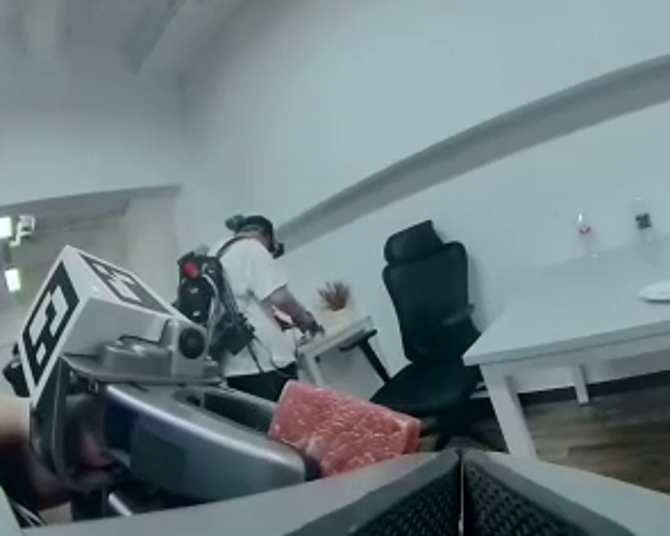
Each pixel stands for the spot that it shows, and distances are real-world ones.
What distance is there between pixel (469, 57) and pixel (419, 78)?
0.26m
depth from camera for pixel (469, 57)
1.35m
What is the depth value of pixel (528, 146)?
1.35m
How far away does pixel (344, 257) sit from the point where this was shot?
2.22m
